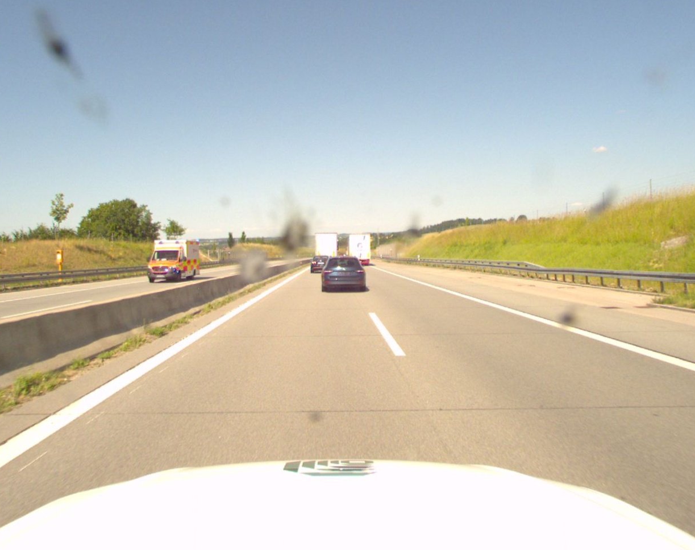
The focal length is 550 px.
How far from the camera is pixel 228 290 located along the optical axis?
19.8 metres

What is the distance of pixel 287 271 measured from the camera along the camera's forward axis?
45.8 m

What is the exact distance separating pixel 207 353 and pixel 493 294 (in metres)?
13.3

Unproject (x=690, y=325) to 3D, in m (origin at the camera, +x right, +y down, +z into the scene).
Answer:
(6.82, 0.97, 11.45)

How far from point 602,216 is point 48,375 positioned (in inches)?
1309

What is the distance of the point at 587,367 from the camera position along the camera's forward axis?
7.42 metres

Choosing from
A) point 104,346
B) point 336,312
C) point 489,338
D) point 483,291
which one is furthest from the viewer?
point 483,291

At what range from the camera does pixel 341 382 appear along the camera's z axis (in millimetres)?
6567

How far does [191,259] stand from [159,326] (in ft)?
94.6

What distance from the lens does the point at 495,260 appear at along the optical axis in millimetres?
38176

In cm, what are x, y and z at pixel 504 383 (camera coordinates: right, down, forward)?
(179, 122, 652)

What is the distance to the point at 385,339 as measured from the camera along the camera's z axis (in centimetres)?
982

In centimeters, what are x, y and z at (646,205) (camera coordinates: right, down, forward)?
(1537, -358, 2915)

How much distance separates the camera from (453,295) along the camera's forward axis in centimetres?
1986

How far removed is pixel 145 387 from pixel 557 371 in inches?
199

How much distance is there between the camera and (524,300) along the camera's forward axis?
17.7 meters

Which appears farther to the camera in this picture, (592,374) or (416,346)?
(416,346)

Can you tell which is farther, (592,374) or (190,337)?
(190,337)

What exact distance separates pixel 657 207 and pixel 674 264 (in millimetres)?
7970

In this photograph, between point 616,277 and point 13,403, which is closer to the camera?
point 13,403

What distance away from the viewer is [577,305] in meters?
15.7

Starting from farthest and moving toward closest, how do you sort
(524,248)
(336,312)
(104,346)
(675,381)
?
(524,248) > (336,312) > (104,346) > (675,381)

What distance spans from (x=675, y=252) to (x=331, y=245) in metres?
44.0
